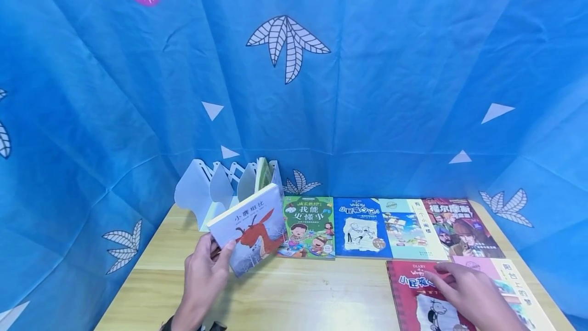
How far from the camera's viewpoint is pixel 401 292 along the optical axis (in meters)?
0.489

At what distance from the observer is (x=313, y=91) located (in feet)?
1.481

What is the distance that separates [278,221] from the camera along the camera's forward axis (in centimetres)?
48.8

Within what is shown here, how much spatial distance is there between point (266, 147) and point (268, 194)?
0.204 metres

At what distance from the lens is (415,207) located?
0.667 meters

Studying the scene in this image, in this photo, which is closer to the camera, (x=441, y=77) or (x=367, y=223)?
(x=441, y=77)

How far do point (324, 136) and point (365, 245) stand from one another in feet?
1.123

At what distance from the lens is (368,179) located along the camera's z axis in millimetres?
646

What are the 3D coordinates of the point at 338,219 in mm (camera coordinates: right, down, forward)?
(114, 179, 648)

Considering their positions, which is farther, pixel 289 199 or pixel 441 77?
pixel 289 199

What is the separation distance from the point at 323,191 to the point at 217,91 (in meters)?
0.438

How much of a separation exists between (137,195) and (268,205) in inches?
16.30

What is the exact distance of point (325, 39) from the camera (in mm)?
374

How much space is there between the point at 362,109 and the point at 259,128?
0.249 m

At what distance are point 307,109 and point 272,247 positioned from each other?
0.371 metres

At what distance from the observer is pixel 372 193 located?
0.692 metres

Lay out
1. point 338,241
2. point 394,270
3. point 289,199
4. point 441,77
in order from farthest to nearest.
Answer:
point 289,199 → point 338,241 → point 394,270 → point 441,77

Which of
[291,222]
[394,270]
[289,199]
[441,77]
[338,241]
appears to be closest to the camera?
[441,77]

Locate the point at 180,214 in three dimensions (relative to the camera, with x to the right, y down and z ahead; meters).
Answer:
(-0.391, 0.175, 0.703)

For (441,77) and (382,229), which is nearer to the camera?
(441,77)

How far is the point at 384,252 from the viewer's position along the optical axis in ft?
1.865

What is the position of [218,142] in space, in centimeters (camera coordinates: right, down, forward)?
(-22.3, -6.9, 59.2)

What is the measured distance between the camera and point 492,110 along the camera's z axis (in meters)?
0.445
